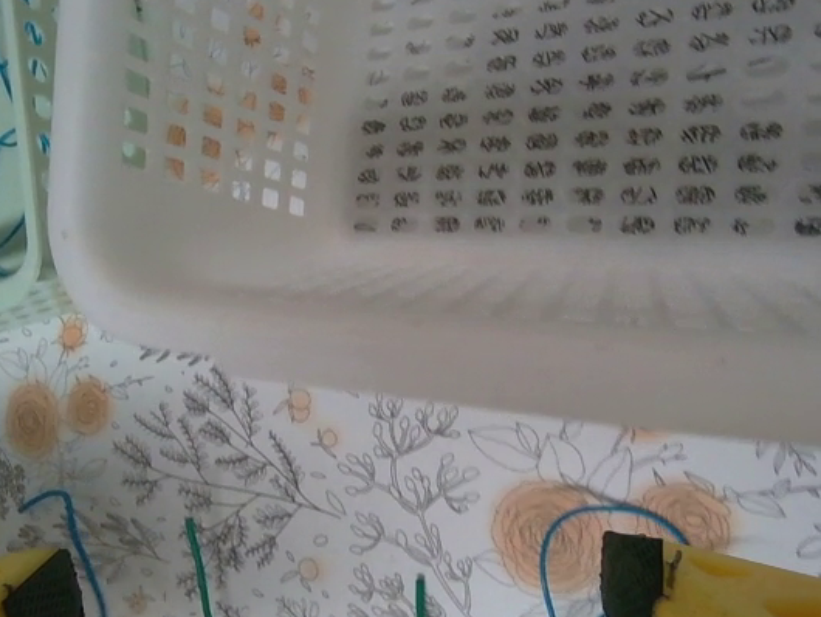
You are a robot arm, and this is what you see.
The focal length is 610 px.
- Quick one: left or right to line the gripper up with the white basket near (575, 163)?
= right
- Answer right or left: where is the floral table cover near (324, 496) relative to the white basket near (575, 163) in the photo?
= left
